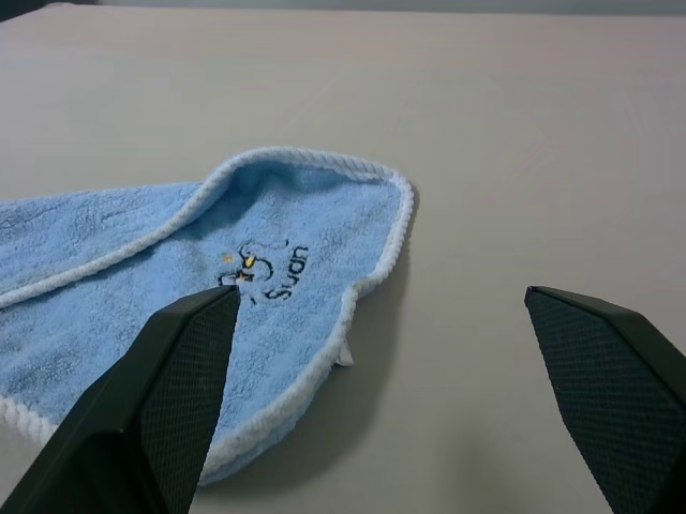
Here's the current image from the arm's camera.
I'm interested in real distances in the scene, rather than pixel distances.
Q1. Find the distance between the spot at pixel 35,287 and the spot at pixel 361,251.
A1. Roughly 17.9 cm.

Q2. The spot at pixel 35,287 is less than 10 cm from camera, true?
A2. Nope.

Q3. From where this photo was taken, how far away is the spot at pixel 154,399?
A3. Roughly 6.0 cm.

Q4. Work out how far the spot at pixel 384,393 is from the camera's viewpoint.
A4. Roughly 17.3 cm.

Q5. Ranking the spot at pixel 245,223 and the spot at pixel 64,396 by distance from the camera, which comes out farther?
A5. The spot at pixel 245,223.

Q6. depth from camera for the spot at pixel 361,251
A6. Roughly 23.4 cm.

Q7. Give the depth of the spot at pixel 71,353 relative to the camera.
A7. Roughly 19.9 cm.

